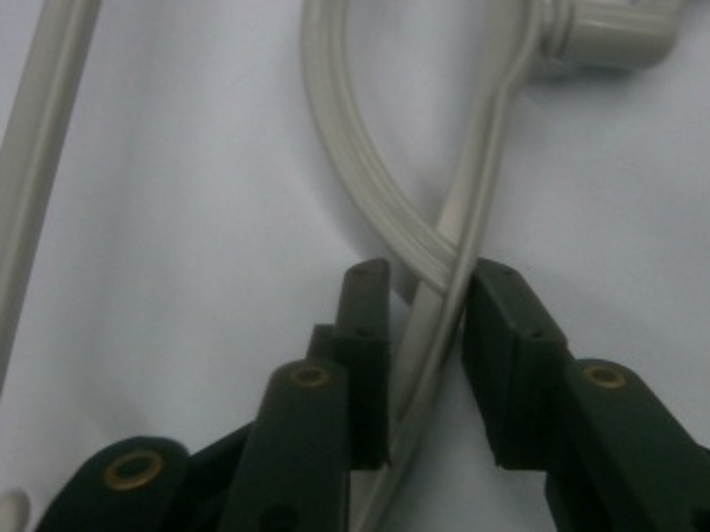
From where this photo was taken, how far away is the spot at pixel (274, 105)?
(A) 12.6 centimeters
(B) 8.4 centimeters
(A)
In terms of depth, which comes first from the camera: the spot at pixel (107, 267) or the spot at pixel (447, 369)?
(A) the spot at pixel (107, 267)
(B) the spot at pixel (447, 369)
(B)
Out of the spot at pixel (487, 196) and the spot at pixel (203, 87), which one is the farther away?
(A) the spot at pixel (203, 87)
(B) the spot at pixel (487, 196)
(A)
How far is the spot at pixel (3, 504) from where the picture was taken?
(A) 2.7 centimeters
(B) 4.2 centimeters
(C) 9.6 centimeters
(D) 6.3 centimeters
(C)
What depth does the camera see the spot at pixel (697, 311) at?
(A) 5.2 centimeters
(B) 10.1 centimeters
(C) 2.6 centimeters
(B)
